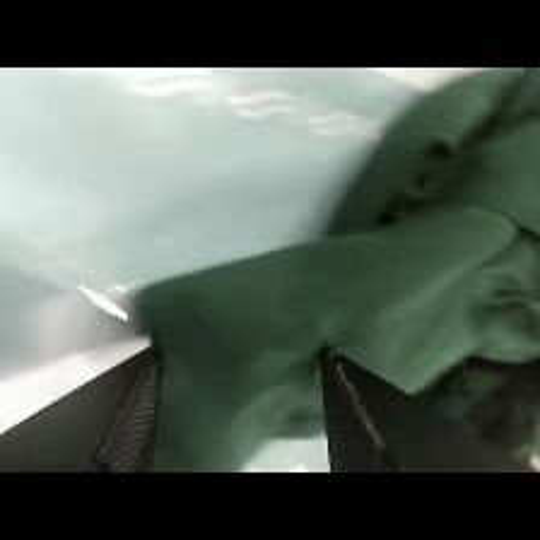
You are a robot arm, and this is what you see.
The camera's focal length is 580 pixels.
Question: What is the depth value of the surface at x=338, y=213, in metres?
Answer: 0.217 m.

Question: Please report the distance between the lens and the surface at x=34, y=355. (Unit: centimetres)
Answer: 15.1 cm.

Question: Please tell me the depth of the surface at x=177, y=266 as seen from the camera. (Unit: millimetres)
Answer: 173 mm.

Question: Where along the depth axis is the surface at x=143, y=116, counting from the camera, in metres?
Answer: 0.139 m.

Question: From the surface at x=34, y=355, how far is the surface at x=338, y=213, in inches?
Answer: 4.7 in.

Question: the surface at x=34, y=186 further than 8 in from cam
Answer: No.

